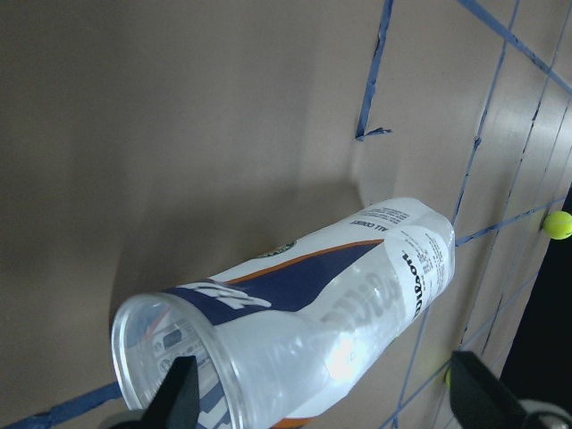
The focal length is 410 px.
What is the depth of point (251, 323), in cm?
14.3
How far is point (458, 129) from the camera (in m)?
0.40
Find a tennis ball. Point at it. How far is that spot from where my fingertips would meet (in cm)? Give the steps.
Where the fingertips would meet: at (320, 364), depth ≈ 16.0 cm
Tennis ball: at (557, 225), depth ≈ 98.8 cm
Ahead = object depth - fingertip depth = 98.8 - 16.0 = 82.8 cm
Right of the fingertips ≈ 62.9 cm
Down from the fingertips ≈ -3.0 cm
Straight-line distance = sqrt(ahead^2 + right^2 + down^2) = sqrt(82.8^2 + 62.9^2 + (-3.0)^2) = 104.0 cm
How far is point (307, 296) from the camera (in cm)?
17.1
